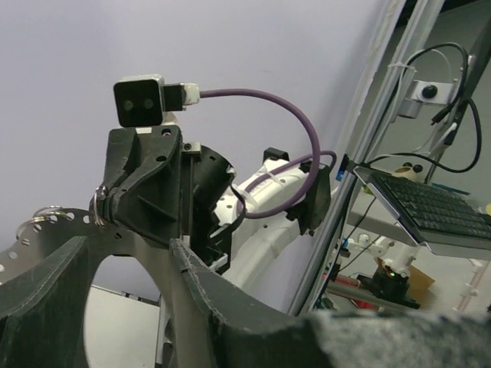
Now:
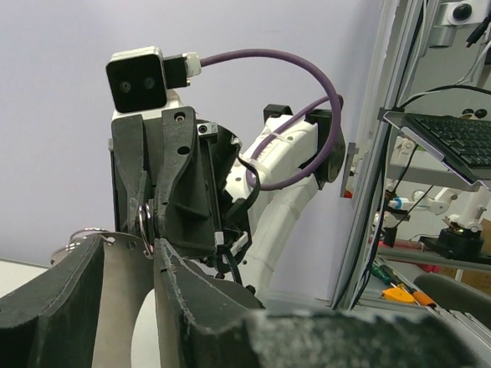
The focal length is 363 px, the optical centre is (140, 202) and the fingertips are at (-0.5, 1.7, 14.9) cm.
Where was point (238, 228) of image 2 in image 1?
[220, 250]
